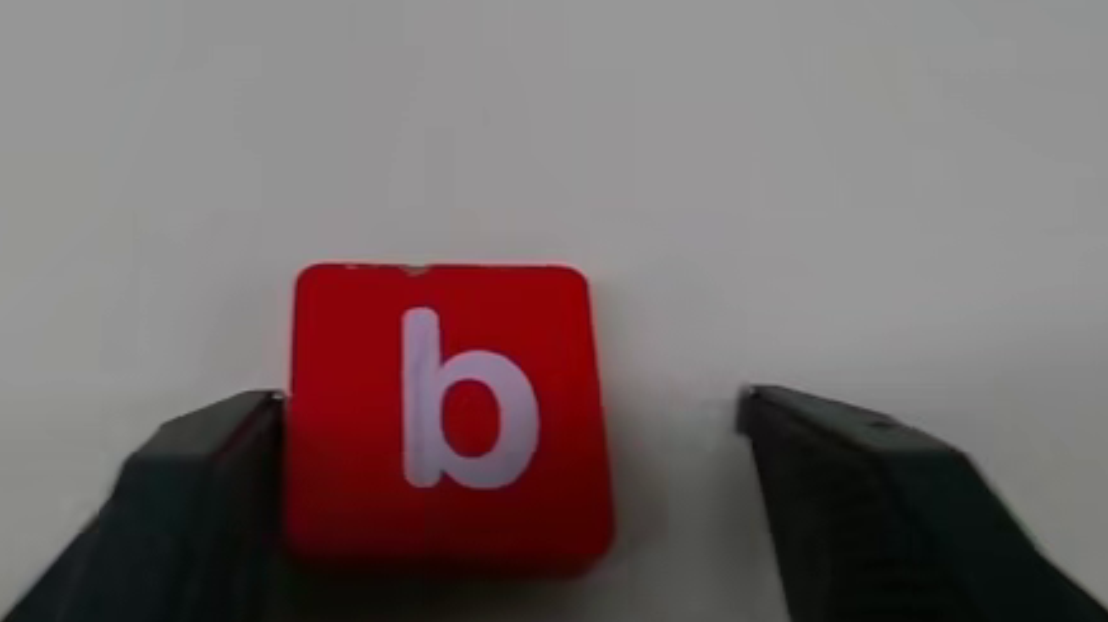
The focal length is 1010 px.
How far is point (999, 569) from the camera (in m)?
0.067
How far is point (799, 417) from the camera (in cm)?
9.1
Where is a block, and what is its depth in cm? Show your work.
Pixel: (443, 382)
Opposite edges: (287, 414), (602, 421)
Size in pixels = sqrt((602 - 287)^2 + (421 - 414)^2) = 315 px
True size: about 3.0 cm
Distance = focal length * true size / size in pixels = 1010 * 3.0 / 315 = 9.6 cm
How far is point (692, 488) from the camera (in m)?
0.106
